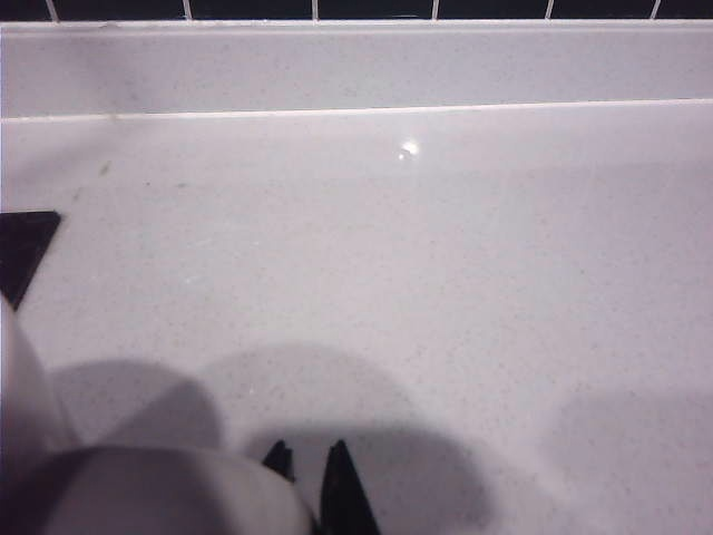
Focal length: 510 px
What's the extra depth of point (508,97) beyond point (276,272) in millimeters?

131 mm

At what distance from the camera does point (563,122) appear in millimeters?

348 mm

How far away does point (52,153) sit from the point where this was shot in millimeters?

294 mm

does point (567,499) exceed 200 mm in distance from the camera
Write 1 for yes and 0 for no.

0

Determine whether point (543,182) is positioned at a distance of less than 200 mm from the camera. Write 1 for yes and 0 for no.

0

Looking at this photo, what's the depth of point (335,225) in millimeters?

253 mm

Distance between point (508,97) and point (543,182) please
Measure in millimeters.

96 mm

